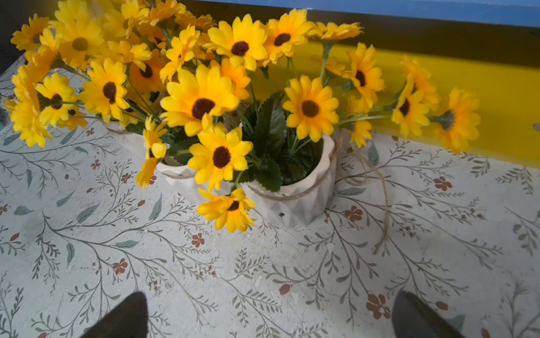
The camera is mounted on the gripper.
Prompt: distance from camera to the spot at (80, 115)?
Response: 0.233 m.

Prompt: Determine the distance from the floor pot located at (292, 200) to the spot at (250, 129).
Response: 0.064 m.

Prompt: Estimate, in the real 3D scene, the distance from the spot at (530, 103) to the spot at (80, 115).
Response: 0.438 m.

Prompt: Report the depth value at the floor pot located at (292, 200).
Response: 0.202 m.

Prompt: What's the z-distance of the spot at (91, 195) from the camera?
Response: 0.330 m.

